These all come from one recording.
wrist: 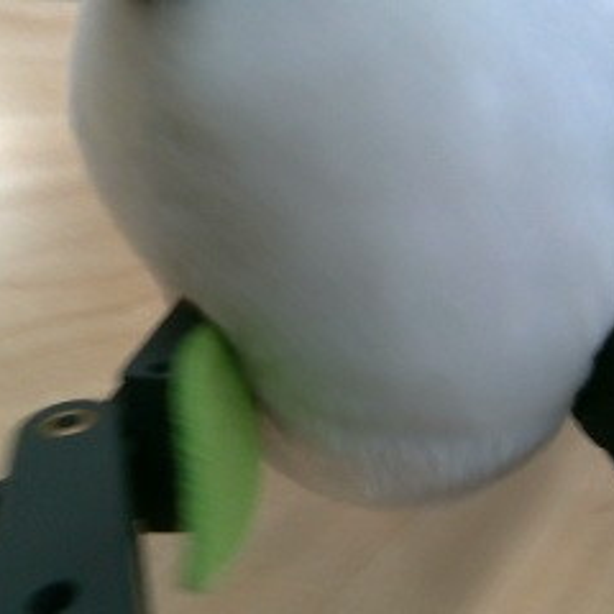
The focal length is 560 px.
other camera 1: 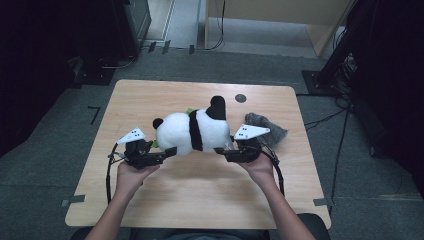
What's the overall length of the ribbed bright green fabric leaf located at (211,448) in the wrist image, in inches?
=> 1.3 inches.
